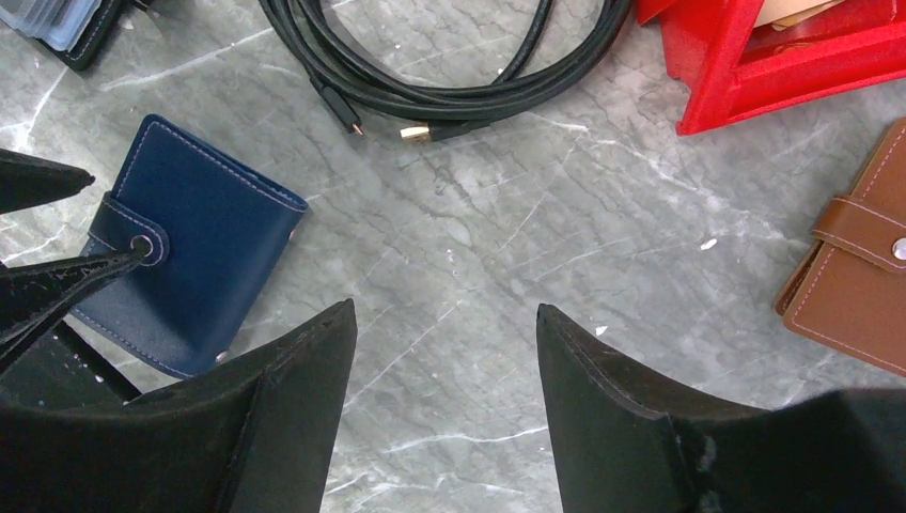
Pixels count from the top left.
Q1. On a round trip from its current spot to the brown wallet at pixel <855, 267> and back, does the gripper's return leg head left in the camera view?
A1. yes

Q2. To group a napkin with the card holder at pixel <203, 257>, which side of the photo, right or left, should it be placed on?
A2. left

